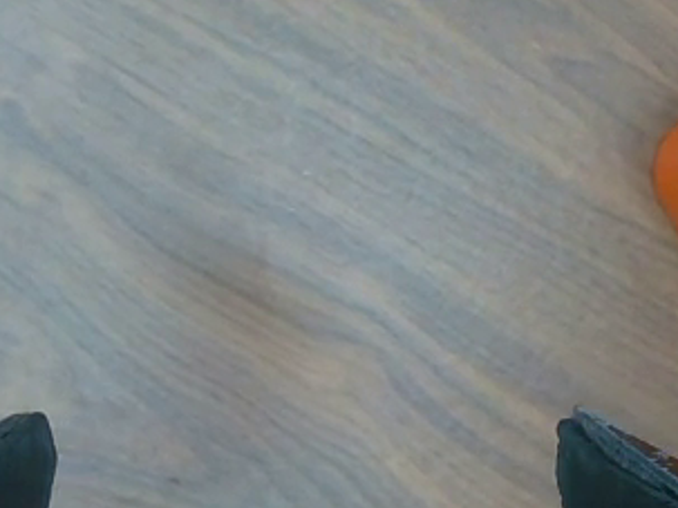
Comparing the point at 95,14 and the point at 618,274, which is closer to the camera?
the point at 95,14

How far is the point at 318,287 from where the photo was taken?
0.33m

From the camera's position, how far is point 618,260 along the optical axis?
0.34m

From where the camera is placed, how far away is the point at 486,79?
32.9 centimetres

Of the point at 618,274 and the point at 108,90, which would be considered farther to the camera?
the point at 618,274

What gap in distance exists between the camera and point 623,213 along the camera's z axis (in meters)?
0.34

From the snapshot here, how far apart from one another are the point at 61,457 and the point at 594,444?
0.792 ft

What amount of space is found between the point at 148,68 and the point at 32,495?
0.21 meters

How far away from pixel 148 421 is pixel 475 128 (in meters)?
0.16

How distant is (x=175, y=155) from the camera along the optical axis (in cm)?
31.9

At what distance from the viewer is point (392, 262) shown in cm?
32.9

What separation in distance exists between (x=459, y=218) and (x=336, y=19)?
0.277 ft

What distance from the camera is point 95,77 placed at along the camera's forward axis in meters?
0.32

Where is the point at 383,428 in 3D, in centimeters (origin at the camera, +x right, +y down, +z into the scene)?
(1.7, 6.6, 33.2)

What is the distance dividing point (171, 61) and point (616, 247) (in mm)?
178

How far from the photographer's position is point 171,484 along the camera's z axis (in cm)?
32.5

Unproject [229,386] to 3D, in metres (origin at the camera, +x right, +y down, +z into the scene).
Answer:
(-0.041, 0.049, 0.325)

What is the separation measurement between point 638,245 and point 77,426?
0.22m

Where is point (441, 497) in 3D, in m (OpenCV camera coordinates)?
(0.040, 0.094, 0.336)

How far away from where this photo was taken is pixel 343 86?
1.063 ft
